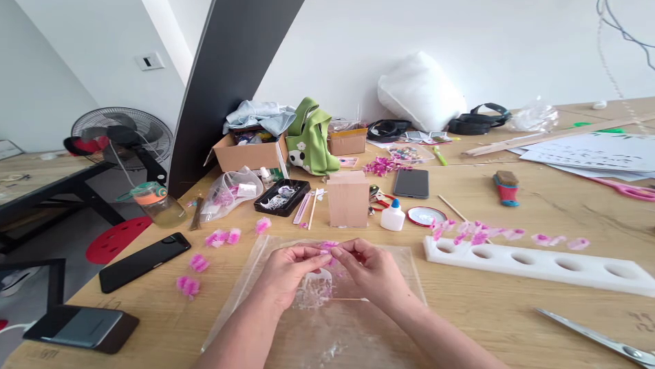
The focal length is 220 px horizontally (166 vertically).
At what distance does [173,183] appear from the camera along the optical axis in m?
0.512

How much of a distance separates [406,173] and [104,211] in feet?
5.254

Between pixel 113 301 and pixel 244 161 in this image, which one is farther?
pixel 244 161

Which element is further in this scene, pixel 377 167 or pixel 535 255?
pixel 377 167

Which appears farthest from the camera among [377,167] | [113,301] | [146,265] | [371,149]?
[371,149]

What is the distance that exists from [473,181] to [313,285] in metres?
0.548

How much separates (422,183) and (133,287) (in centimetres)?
72.5

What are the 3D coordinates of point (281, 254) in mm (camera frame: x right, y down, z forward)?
(-68, 133, 307)

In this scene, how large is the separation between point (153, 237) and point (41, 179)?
101.5cm

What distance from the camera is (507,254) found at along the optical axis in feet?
1.331

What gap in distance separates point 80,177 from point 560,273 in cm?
163.7

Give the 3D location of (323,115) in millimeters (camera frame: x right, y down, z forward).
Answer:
(-16, -274, 649)

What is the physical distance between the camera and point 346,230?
0.485 metres

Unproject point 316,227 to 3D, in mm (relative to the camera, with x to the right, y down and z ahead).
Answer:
(-29, 129, 494)

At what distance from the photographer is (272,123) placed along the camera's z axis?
63.7cm

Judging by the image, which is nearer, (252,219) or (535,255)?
(535,255)

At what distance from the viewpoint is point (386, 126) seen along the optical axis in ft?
3.448

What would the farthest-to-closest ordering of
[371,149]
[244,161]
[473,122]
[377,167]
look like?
1. [473,122]
2. [371,149]
3. [377,167]
4. [244,161]

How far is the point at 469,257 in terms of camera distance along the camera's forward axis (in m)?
0.401

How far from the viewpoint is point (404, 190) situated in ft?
1.986

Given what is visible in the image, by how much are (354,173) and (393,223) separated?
25.9 cm

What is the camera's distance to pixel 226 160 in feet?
1.937

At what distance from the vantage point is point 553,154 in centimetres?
77.1
